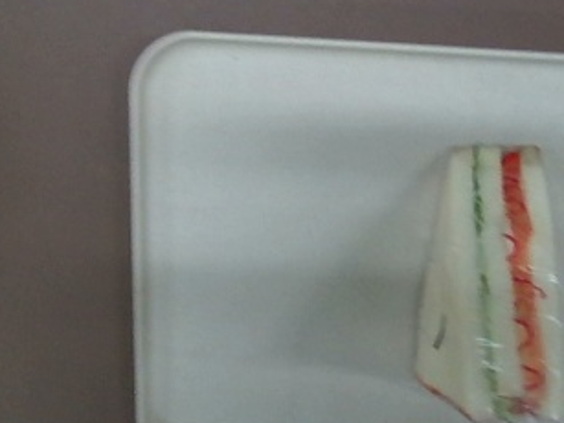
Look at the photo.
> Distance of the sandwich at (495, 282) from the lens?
34.1 centimetres
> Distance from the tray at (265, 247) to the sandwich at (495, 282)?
13.2 centimetres
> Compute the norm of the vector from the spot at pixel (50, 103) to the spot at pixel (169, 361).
16.5 centimetres
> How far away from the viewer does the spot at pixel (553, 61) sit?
36.8 centimetres
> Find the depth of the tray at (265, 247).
40.8 centimetres
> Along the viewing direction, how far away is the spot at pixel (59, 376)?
44.3 centimetres
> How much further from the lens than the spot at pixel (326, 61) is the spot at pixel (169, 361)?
5.7 centimetres
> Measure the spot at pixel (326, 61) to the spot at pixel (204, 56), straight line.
6.4 centimetres
